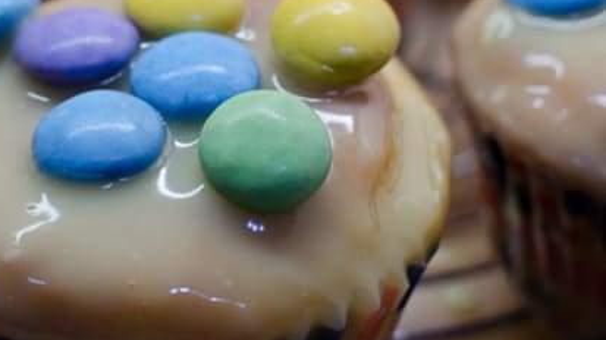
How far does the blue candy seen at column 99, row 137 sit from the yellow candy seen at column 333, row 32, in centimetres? 3.2 centimeters
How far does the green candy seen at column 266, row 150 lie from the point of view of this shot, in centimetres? 23.6 centimeters
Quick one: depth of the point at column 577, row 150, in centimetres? 26.2 centimeters
